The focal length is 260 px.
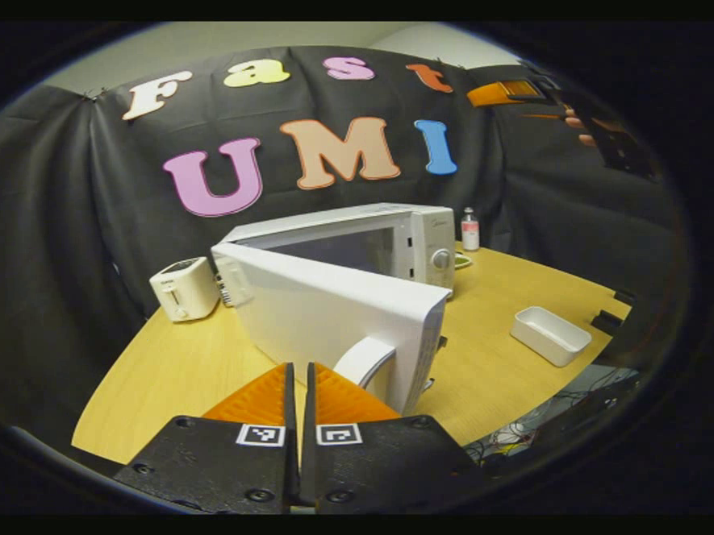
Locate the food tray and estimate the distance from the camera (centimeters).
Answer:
(461, 260), 73.8 centimeters

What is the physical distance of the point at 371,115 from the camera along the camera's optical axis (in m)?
0.728

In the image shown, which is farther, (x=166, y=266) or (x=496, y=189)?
(x=496, y=189)

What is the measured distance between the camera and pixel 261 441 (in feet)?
0.200

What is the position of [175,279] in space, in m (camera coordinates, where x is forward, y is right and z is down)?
(0.480, -0.410, 0.031)

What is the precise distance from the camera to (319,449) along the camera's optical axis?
62mm

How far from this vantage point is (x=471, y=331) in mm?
426

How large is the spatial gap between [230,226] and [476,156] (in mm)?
967

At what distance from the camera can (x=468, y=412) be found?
256mm

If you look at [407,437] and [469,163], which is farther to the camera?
[469,163]

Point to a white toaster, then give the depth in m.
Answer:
[185, 289], 0.496 m

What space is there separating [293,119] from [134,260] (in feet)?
2.442

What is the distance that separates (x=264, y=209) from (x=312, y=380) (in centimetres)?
72.7

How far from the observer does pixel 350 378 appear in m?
0.141

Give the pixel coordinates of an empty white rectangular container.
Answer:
[550,335]

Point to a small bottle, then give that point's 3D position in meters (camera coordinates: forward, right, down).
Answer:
(469,230), at (0.810, 0.389, -0.142)

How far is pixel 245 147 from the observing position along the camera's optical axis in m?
0.643

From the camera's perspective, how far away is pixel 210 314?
577 millimetres

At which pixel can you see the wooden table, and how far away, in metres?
[173,373], 0.342 metres

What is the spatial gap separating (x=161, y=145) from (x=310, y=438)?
0.899m

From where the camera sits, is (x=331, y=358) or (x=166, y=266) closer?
(x=331, y=358)

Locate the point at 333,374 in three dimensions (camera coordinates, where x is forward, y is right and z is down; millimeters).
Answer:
(130, -11, 66)

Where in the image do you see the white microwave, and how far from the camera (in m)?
(423, 240), 0.435 m
